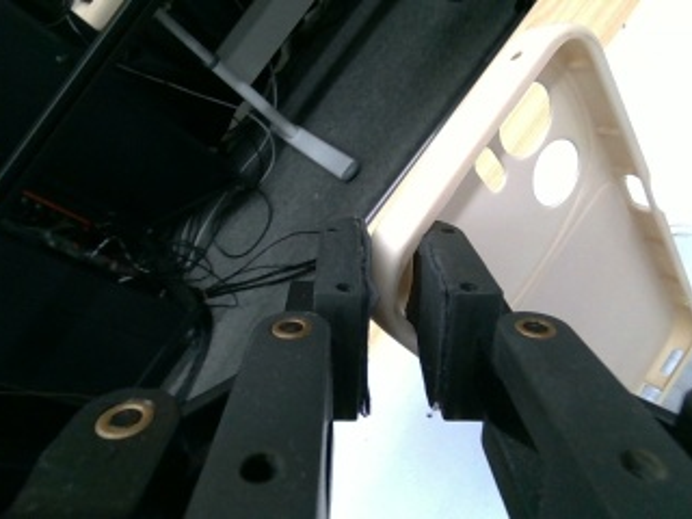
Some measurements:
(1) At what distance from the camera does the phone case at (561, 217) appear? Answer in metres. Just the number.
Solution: 0.14
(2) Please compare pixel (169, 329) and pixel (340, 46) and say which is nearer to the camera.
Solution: pixel (169, 329)
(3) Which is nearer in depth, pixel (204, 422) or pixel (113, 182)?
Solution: pixel (204, 422)
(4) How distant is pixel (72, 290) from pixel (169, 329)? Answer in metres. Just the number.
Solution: 0.29
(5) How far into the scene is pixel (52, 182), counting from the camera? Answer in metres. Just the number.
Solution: 1.45
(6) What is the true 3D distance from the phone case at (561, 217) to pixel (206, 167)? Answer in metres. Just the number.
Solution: 1.50
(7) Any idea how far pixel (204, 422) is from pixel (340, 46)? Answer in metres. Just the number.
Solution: 1.80
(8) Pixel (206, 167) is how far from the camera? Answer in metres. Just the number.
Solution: 1.52
